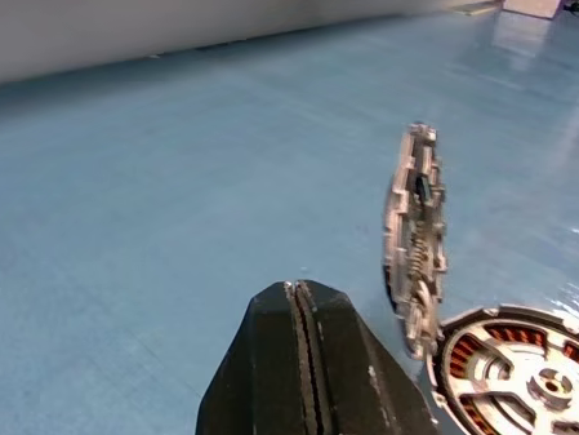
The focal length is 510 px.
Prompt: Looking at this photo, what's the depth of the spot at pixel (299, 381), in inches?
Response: 2.7 in.

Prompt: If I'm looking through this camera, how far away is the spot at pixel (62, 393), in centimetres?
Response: 21.1 cm.

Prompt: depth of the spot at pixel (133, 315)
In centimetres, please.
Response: 25.5 cm.

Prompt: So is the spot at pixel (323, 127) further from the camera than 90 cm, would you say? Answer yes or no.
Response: No.

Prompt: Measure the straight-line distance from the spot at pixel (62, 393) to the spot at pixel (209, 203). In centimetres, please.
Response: 16.5 cm.

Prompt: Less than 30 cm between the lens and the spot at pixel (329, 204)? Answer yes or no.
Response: No.

